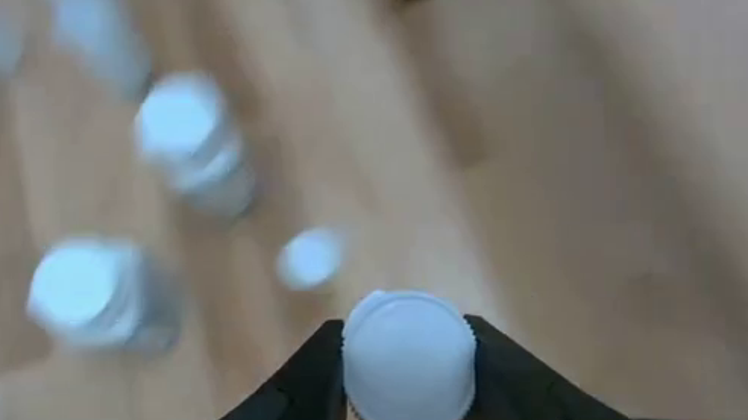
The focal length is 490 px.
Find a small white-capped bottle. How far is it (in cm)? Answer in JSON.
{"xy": [190, 138], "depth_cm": 23.9}
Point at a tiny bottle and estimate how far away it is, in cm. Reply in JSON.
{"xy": [96, 32], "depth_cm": 30.6}
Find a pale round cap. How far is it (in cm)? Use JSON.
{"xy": [408, 338], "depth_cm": 9.5}
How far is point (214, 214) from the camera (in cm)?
30.4
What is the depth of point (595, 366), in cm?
28.4
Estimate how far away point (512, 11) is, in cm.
35.2
